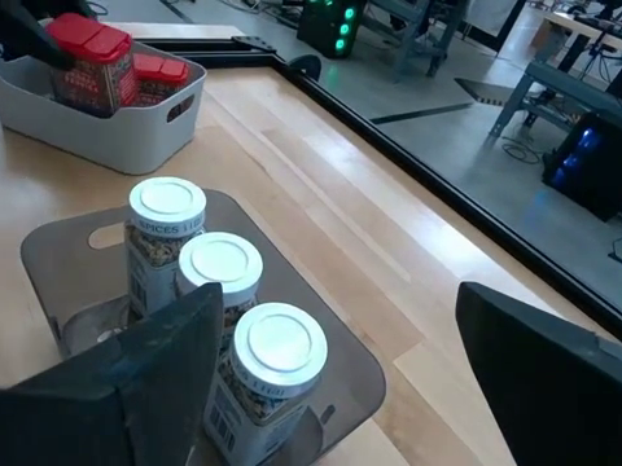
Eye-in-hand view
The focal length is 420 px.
Input: If this photo were flipped top-to-bottom, on which side of centre would the red spice tin seen at (95, 88) be: right or left?
Output: left
Input: Tapping the white-lidded jar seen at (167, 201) on its left side as the camera sees it: will that move the white-lidded jar away from the white lid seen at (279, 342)?
Output: no
Input: To push the white-lidded jar away from the gripper, which side of it should your hand go on, right or left, as seen from the camera?
Output: right
Input: To slide the red spice tin seen at (95, 88) toward the centre of the photo, which side of it should I push, left or right?
Output: left
